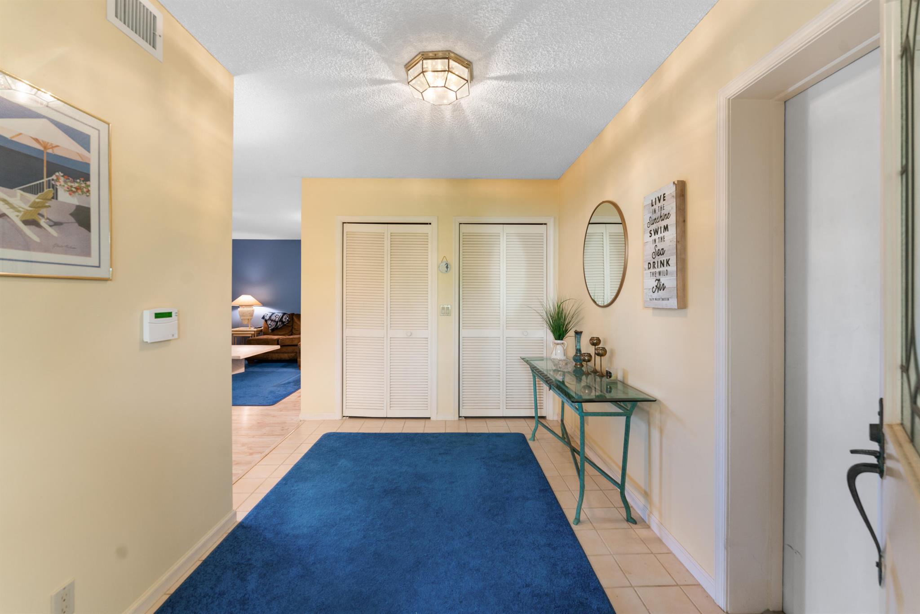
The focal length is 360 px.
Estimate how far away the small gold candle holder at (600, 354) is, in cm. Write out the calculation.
Edges: (600, 346), (600, 376)
Physical size: about 21.0 cm
Apparent size = 376 - 346 = 30 px
Distance = focal length * physical size / apparent size = 360 * 21.0 / 30 = 252.0 cm
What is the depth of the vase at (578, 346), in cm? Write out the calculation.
Edges: (577, 330), (577, 366)
Physical size: about 28.4 cm
Apparent size = 366 - 330 = 36 px
Distance = focal length * physical size / apparent size = 360 * 28.4 / 36 = 284.0 cm
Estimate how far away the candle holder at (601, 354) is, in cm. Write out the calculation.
Edges: (600, 346), (599, 375)
Physical size: about 20.9 cm
Apparent size = sqrt((600 - 599)^2 + (375 - 346)^2) = 29 px
Distance = focal length * physical size / apparent size = 360 * 20.9 / 29 = 259.4 cm
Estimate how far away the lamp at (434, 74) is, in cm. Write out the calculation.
Edges: (406, 77), (471, 77)
Physical size: about 35.1 cm
Apparent size = 471 - 406 = 65 px
Distance = focal length * physical size / apparent size = 360 * 35.1 / 65 = 194.4 cm
